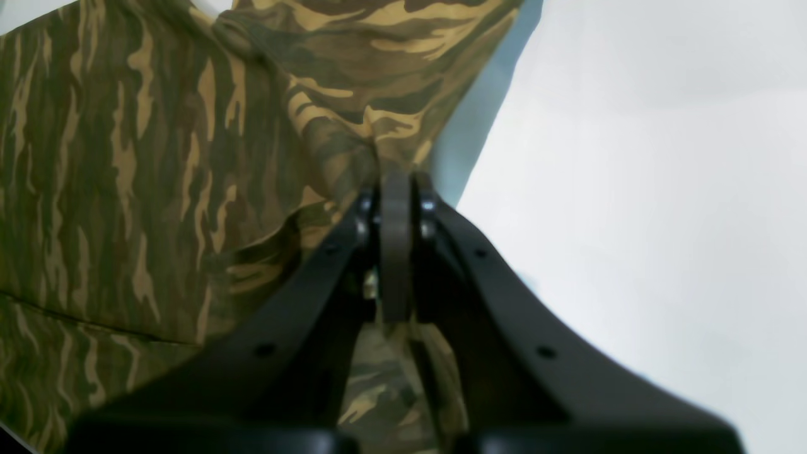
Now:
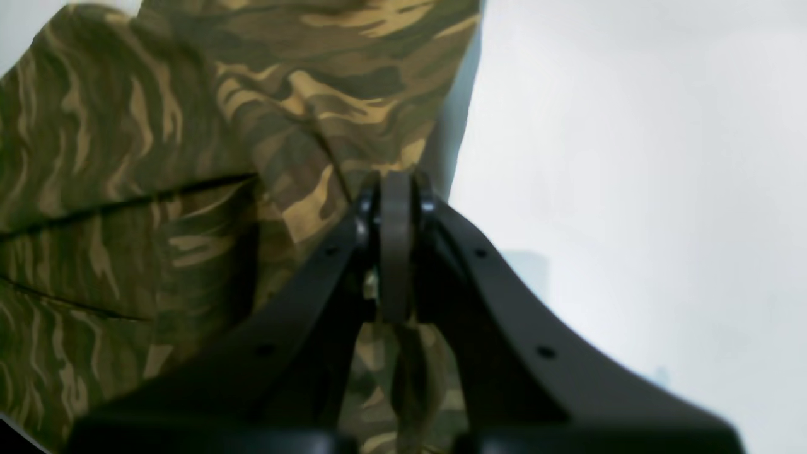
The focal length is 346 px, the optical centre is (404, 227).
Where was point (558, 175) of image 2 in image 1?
[557, 216]
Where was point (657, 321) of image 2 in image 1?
[647, 346]
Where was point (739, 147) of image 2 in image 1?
[712, 194]
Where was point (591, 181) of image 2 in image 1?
[586, 222]
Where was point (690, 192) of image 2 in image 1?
[672, 232]
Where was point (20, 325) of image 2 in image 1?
[46, 349]
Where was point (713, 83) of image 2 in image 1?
[688, 140]
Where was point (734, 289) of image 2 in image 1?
[714, 317]
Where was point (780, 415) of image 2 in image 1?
[760, 432]
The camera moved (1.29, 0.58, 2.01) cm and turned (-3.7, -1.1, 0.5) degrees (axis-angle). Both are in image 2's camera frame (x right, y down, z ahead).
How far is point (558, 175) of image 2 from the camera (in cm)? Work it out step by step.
Same point in image 1: (557, 216)
Lens distortion: small
Without the rotation = (557, 216) rotated by (3.7, 1.1, -0.5) degrees = (565, 192)
Shift in y = 192 − 175 = 17 px
Pixels from centre = 192 − 227 = -35 px
Depth = (focal length × move down − pixels from centre × move ahead) / shift = (346 × 0.58 − (-35) × 2.01) / 17 = (200.68 − (-70.35)) / 17 = 271.03 / 17 = 15.9 cm
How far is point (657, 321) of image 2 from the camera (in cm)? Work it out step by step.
Same point in image 1: (647, 346)
Lens distortion: small
Without the rotation = (647, 346) rotated by (3.7, 1.1, -0.5) degrees = (653, 321)
Shift in x = 653 − 657 = -4 px, too small to triangulate
Depth by eye ≈ 15.6 cm
